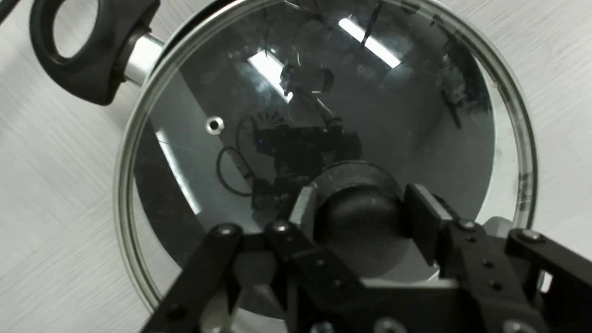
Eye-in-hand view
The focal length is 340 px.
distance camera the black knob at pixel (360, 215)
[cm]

The camera is 15.2 cm from the black knob at pixel (360, 215).

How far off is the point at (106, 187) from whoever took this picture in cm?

It's 33.9 cm away.

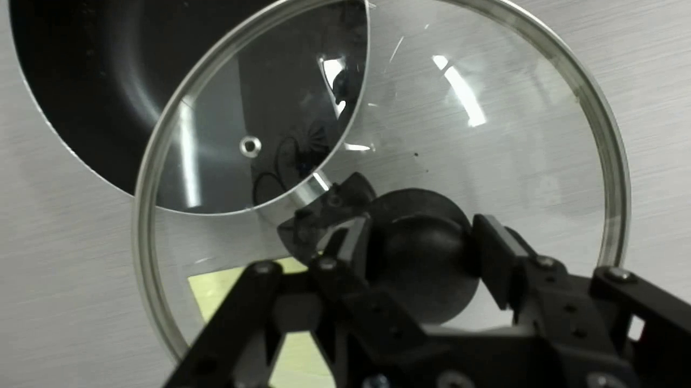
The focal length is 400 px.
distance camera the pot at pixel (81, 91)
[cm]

The camera is 32.7 cm from the pot at pixel (81, 91).

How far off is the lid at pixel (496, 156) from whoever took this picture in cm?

It's 39.0 cm away.

